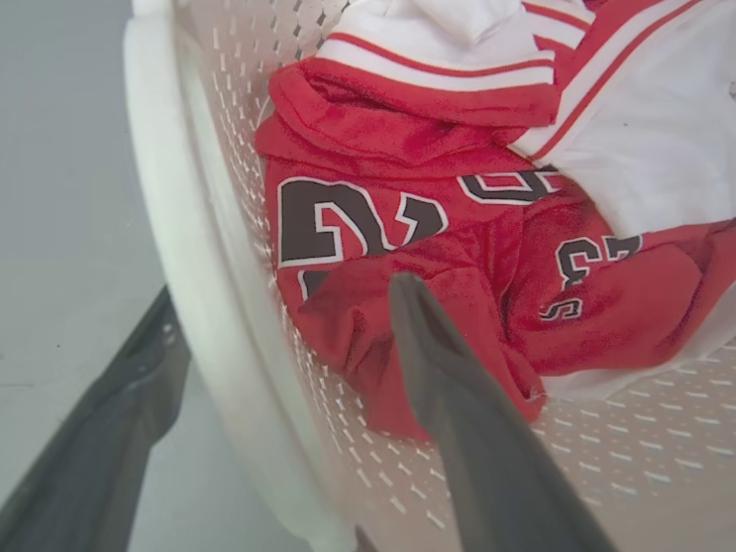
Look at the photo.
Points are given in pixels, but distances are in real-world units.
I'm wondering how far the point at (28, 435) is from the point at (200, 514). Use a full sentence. The vector from the point at (200, 514) to the point at (28, 435) has a length of 0.101 m.
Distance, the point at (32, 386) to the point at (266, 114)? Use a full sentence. Measured point to point, the point at (32, 386) and the point at (266, 114) are 0.188 m apart.
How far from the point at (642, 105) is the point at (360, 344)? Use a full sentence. Measured point to point, the point at (360, 344) and the point at (642, 105) are 0.169 m apart.
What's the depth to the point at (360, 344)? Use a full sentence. From the lens, the point at (360, 344) is about 0.233 m away.
